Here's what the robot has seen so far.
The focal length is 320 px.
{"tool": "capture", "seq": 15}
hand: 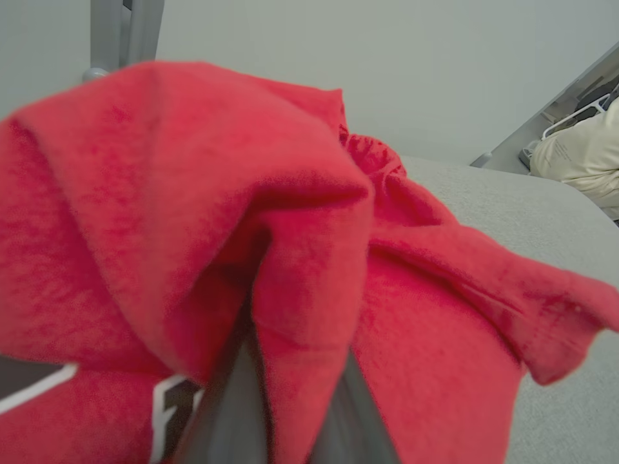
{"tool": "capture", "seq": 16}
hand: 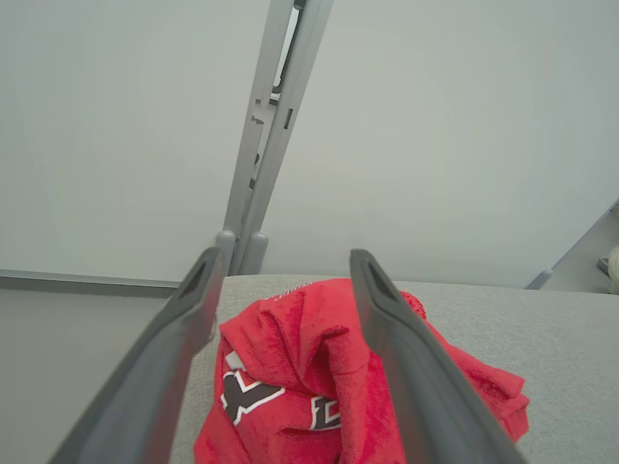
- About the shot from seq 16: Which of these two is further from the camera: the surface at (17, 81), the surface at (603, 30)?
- the surface at (603, 30)
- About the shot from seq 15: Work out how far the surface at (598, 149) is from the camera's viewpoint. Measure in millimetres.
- 1135 millimeters
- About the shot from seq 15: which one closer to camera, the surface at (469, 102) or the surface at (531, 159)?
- the surface at (469, 102)
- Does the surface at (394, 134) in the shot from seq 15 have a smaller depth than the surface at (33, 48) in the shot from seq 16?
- no
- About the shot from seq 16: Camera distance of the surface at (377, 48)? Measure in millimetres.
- 529 millimeters
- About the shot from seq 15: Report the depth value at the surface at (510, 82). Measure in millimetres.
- 708 millimeters
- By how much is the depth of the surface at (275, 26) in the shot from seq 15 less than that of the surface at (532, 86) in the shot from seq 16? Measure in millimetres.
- 146 millimeters
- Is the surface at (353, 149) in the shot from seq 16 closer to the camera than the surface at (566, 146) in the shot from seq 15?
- yes
